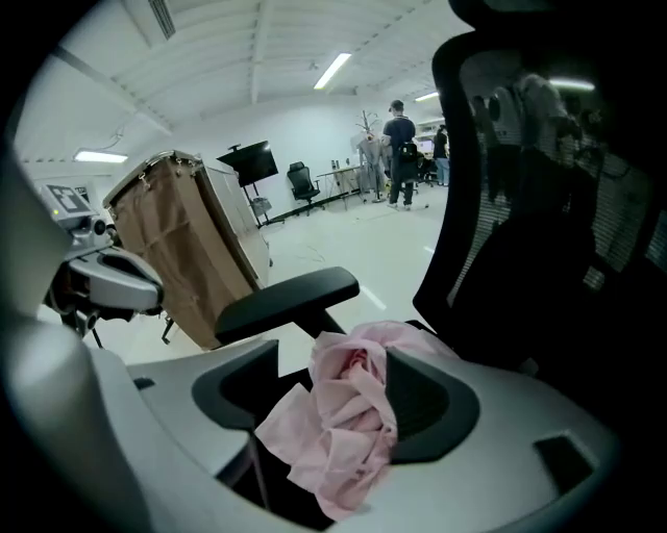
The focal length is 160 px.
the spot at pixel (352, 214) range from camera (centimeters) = 256
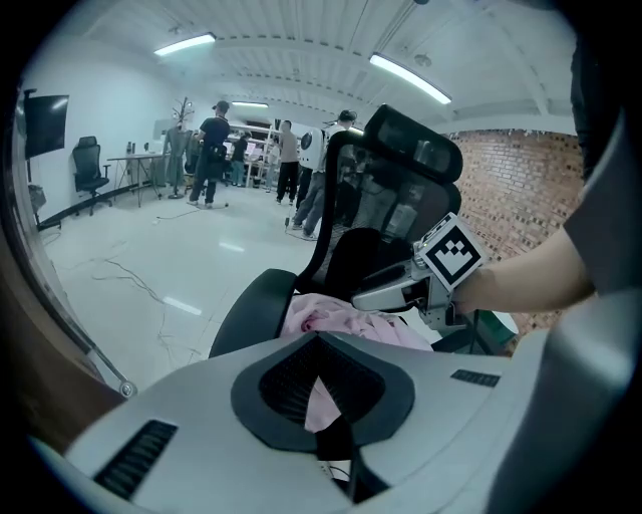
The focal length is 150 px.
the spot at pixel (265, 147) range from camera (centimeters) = 404
